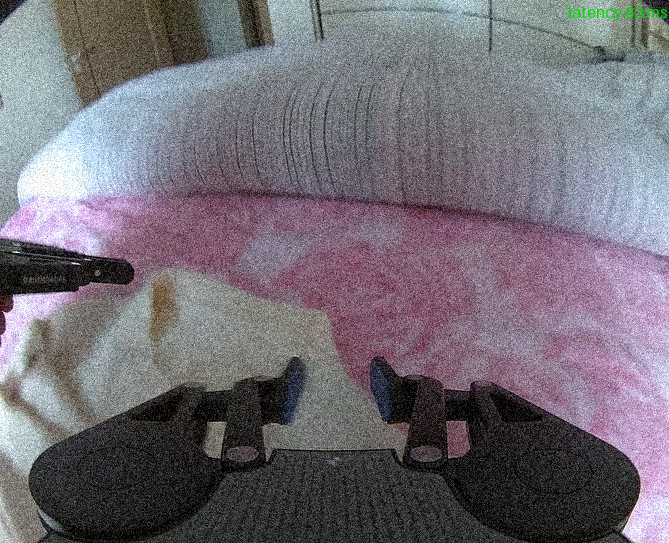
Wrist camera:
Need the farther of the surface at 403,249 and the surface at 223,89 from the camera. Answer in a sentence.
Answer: Of the surface at 403,249 and the surface at 223,89, the more distant from the viewpoint is the surface at 223,89.
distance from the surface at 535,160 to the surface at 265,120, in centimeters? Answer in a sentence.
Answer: The real-world distance between the surface at 535,160 and the surface at 265,120 is approximately 23.0 cm.
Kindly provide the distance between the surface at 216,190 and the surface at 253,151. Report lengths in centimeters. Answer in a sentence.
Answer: Measured point to point, the surface at 216,190 and the surface at 253,151 are 5.4 cm apart.
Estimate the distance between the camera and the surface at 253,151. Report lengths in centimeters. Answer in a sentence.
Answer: From the viewpoint of this photo, the surface at 253,151 is 25.5 cm away.
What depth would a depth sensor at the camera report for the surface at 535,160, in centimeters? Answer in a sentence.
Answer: The surface at 535,160 appears at a camera distance of 19.5 cm.
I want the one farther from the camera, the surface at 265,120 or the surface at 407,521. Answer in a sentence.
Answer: Seen from the camera, of the surface at 265,120 and the surface at 407,521 the further one is the surface at 265,120.
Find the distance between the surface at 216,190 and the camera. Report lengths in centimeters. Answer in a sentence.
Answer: Judging by eye, the surface at 216,190 is 27.9 cm from the camera.
